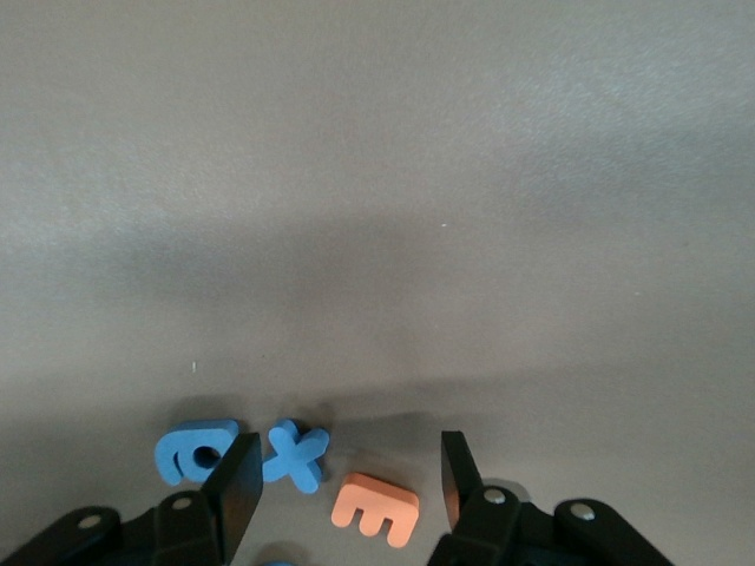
[INFO] the blue a-shaped letter @ column 195, row 451 distance along gripper axis: 1 cm.
[INFO] the blue a-shaped letter @ column 195, row 451 side relative to gripper (left/right): Left.
